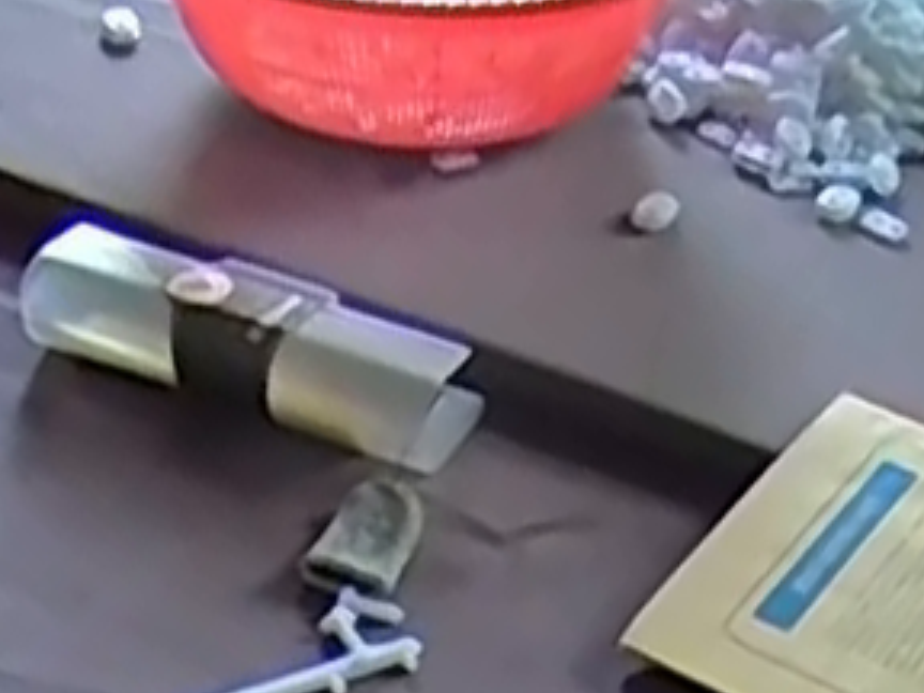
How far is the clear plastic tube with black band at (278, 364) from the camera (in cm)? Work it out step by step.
Edges: (27, 265), (480, 417)
Real size ≈ 16.1 cm
Size in the image = sqrt((480 - 27)^2 + (417 - 265)^2) = 478 px
Focal length ≈ 1900 px
Distance = focal length * real size / size in the image = 1900 * 16.1 / 478 = 64.0 cm
